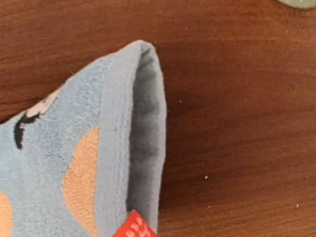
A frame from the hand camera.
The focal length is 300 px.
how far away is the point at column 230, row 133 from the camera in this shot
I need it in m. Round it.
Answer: 0.20 meters
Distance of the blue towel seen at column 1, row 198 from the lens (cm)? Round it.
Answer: 17 centimeters
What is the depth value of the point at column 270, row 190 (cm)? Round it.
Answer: 20 centimeters
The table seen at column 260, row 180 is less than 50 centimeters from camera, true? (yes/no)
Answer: yes
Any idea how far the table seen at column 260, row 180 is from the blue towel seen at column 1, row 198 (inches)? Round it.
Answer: 7 inches
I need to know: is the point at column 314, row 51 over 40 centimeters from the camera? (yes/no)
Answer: no
